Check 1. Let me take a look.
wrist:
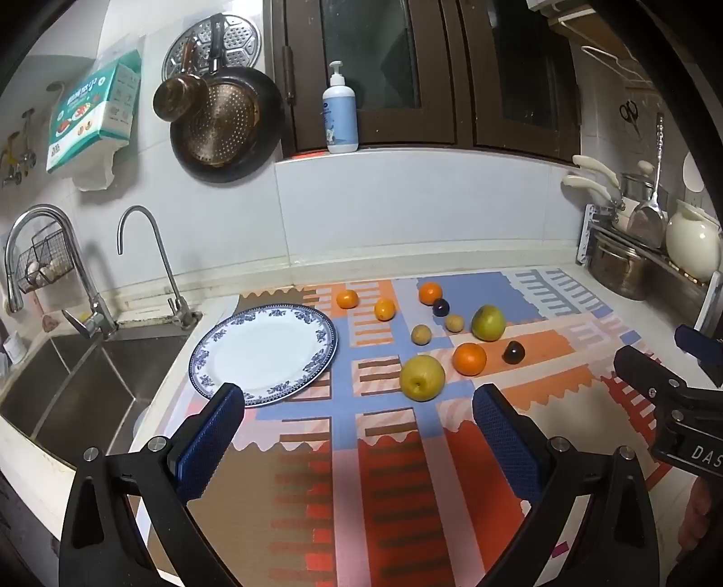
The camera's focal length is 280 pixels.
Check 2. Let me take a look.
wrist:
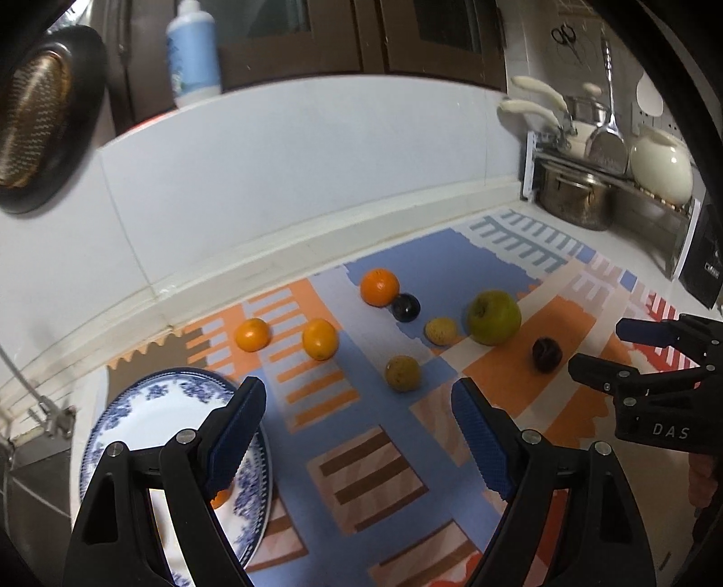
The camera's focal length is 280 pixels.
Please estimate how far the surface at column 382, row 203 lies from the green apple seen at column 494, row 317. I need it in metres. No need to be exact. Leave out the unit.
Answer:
0.25
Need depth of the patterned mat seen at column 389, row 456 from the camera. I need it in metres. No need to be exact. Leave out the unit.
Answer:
0.17
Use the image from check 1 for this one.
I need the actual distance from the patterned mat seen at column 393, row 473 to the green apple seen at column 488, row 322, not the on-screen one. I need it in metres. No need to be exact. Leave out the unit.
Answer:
0.23
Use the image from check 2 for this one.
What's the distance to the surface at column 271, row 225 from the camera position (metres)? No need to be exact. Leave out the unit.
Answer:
0.32
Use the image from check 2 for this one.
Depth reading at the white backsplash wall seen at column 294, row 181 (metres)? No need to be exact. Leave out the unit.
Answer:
0.31
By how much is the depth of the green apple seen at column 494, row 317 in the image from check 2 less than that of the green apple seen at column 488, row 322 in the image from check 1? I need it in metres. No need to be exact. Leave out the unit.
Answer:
0.13
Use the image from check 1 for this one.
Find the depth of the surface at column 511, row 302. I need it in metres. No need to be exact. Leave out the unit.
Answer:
0.43
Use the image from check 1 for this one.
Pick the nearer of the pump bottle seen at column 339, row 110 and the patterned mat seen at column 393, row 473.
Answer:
patterned mat
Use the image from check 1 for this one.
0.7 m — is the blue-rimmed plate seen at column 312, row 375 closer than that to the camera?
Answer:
yes
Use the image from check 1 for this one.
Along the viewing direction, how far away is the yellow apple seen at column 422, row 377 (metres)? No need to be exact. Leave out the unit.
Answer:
0.27
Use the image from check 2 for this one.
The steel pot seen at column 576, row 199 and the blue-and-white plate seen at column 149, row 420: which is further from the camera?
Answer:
steel pot
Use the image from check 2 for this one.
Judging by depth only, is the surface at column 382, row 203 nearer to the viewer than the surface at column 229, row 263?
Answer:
no
